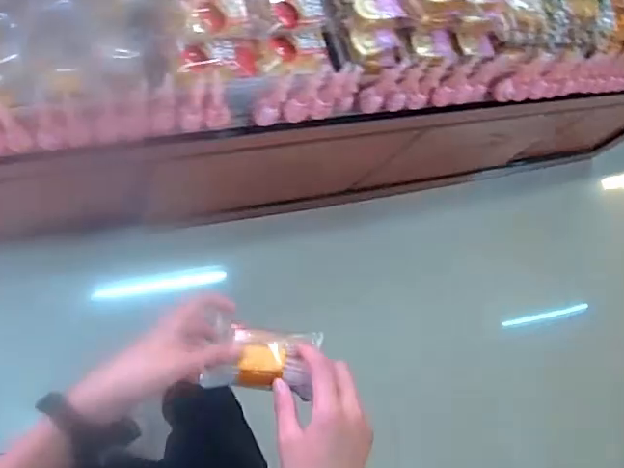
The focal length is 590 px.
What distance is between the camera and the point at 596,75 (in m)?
1.19

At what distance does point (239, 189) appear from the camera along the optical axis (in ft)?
4.71

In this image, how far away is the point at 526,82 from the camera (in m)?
1.13

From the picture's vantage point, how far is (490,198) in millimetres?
2008

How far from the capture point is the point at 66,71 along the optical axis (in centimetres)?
78.5

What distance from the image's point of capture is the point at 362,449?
0.48 metres

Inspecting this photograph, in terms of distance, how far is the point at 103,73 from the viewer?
0.80 metres

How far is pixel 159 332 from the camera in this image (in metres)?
0.44

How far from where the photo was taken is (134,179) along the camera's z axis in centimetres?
116.2
